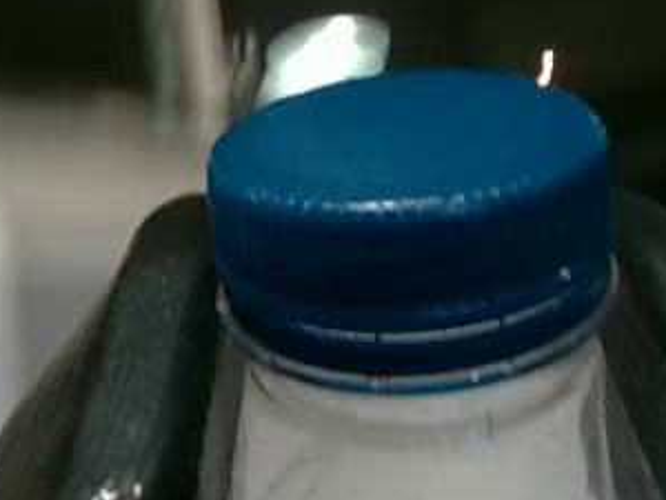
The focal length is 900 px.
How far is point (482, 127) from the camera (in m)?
0.07
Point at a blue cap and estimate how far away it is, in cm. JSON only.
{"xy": [411, 185], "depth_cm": 6.0}
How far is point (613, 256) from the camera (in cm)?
6.9
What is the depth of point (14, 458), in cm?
6.2
